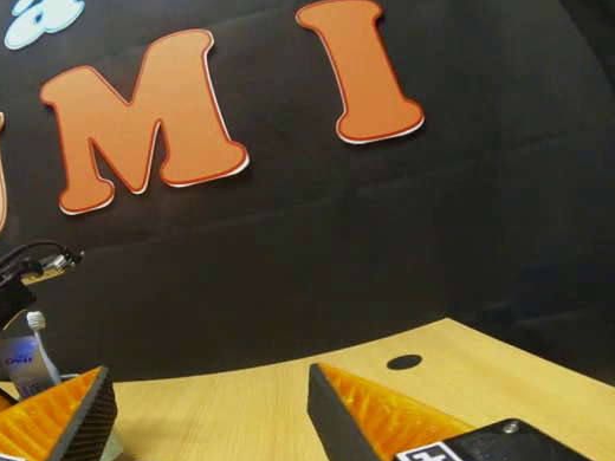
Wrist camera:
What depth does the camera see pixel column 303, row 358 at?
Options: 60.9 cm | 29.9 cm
60.9 cm
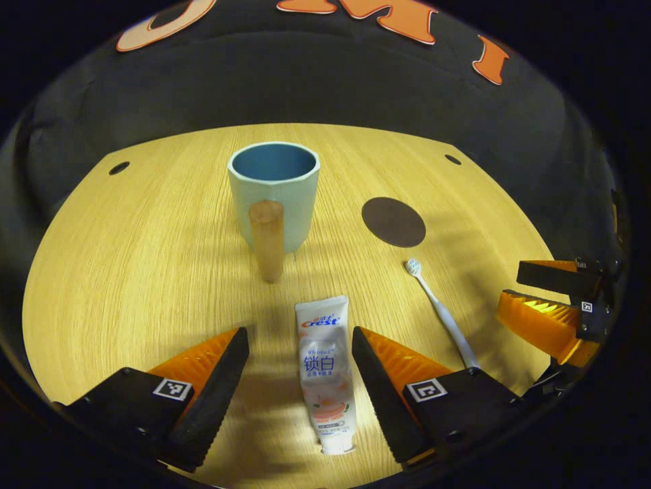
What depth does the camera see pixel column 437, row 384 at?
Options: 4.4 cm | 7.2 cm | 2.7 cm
7.2 cm
